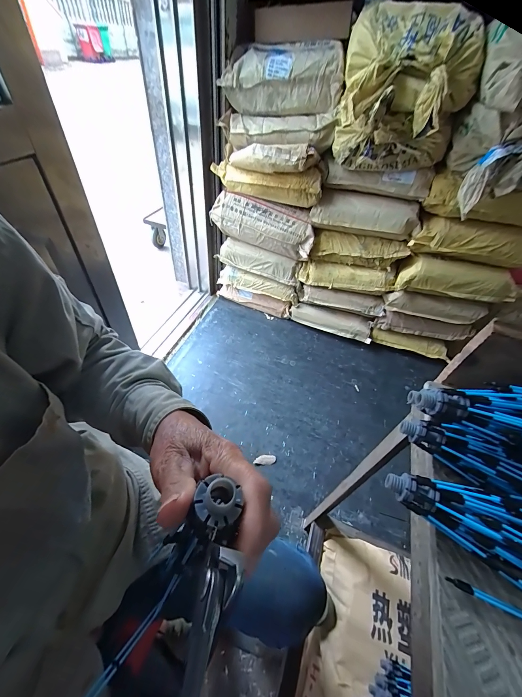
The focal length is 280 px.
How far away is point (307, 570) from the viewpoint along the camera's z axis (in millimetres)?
384

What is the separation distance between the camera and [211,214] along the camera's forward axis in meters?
1.25

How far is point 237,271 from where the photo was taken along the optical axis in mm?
1389

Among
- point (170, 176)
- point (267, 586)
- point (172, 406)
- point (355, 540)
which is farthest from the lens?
point (170, 176)

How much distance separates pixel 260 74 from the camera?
91.5 centimetres

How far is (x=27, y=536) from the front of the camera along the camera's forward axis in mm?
170

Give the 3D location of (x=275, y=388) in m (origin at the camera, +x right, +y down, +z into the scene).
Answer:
(0.061, 0.177, 1.220)

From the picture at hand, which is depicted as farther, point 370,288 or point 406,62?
point 370,288

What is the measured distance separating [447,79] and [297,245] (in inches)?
24.46

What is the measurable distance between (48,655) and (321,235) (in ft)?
4.25

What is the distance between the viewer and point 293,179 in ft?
3.38

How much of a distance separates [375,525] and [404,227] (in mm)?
1051

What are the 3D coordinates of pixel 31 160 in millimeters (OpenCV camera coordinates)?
(-487, -398, 597)

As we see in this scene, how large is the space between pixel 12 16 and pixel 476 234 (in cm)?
129.9

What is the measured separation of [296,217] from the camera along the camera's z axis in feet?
3.84

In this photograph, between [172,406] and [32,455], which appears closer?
[32,455]

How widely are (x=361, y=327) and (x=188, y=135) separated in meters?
1.08

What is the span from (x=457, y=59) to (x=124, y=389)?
1.22m

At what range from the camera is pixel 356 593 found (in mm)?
638

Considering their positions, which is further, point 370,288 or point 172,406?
point 370,288

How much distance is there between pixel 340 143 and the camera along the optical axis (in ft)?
3.20

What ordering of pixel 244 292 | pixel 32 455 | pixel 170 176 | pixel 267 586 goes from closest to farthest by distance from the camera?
pixel 32 455 < pixel 267 586 < pixel 170 176 < pixel 244 292

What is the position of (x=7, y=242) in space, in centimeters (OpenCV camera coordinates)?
(-15.6, -6.5, 17.1)
